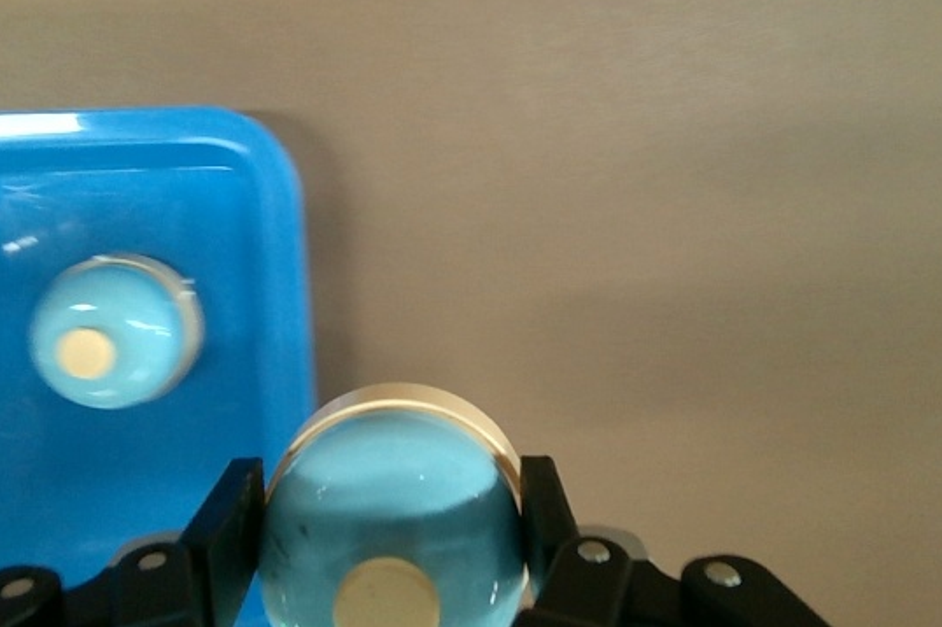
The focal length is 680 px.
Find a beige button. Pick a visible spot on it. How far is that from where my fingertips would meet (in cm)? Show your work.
Where the fingertips would meet: at (390, 486), depth ~ 16.4 cm
Beige button: at (386, 605), depth ~ 12.7 cm
Ahead = object depth - fingertip depth = 12.7 - 16.4 = -3.7 cm
Right of the fingertips ~ 0.2 cm
Down from the fingertips ~ 0.9 cm
Total distance = sqrt(ahead**2 + right**2 + down**2) = sqrt((-3.7)**2 + 0.2**2 + 0.9**2) = 3.8 cm
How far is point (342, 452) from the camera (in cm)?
14.5
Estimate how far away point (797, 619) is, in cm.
9.4
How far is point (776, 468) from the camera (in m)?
0.329
